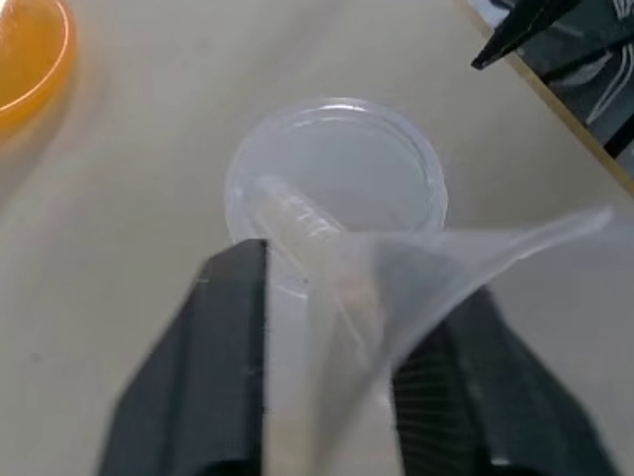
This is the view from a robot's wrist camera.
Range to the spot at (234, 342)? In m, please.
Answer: roughly 0.069 meters
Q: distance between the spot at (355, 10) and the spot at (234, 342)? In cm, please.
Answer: roughly 30.6 centimeters
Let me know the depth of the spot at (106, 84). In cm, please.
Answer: roughly 32.8 centimeters
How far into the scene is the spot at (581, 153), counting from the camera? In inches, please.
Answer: roughly 12.0 inches
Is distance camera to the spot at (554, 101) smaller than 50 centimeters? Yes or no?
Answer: yes
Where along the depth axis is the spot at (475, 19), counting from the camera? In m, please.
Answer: roughly 0.341 meters
